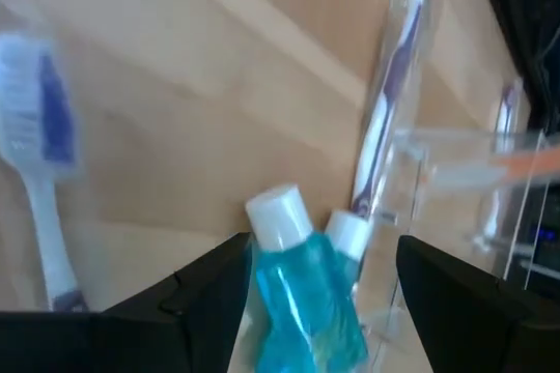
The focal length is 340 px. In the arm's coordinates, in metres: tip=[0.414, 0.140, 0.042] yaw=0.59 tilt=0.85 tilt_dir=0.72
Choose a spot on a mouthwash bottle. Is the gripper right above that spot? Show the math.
Mouthwash bottle: at (295, 280)
Going straight down, the gripper lands at: (264, 228)
Gap right in the picture ≈ 0.006 m
Gap up in the picture ≈ -0.021 m
Picture right, in the arm's axes = (cos(yaw), sin(yaw)) = (cos(0.59), sin(0.59)) = (0.831, 0.556)
Picture up, in the arm's axes = (-sin(yaw), cos(yaw)) = (-0.556, 0.831)
Move = gap right × picture right + gap up × picture up = 0.006 × (0.831, 0.556) + (-0.021) × (-0.556, 0.831) = (0.017, -0.014) m
Target = tip + move = (0.414, 0.140) + (0.017, -0.014) = (0.431, 0.126) m
Distance to move = √(0.017² + (-0.014)²) = 0.022 m
Lined up (within 0.02 m)? 0.022 ≥ 0.02, so no
